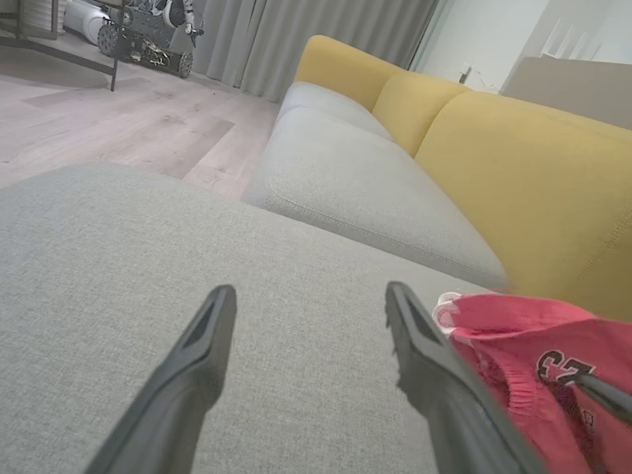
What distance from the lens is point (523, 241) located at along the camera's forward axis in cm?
84.5

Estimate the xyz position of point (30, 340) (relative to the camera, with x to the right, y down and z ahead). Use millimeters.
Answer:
(-171, 62, 216)

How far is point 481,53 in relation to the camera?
7.186 feet

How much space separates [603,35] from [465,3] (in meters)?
1.256

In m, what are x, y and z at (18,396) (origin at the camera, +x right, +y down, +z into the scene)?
(-0.157, 0.084, 0.187)

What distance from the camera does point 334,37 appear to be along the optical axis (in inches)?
137.34

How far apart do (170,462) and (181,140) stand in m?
1.870

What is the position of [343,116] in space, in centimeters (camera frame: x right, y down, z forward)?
(12.9, -55.7, 180.9)

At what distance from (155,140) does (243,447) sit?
166.1 centimetres

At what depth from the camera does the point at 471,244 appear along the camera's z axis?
796 mm

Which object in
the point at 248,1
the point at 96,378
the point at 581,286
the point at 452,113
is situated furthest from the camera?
the point at 248,1

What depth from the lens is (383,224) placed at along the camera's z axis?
723mm

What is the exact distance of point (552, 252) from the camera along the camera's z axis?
758 millimetres

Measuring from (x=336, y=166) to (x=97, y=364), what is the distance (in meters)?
0.726

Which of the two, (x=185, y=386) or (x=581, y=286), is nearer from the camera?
(x=185, y=386)

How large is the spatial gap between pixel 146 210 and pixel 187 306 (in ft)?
0.512

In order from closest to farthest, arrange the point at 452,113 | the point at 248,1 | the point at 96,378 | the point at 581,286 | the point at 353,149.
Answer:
the point at 96,378, the point at 581,286, the point at 353,149, the point at 452,113, the point at 248,1

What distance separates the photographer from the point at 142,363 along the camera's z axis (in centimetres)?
22.7

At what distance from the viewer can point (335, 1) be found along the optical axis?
11.060ft

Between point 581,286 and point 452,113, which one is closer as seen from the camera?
point 581,286

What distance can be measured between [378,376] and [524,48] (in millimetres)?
1979

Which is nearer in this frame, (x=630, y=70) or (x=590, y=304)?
(x=590, y=304)

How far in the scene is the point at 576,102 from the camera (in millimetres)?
1333
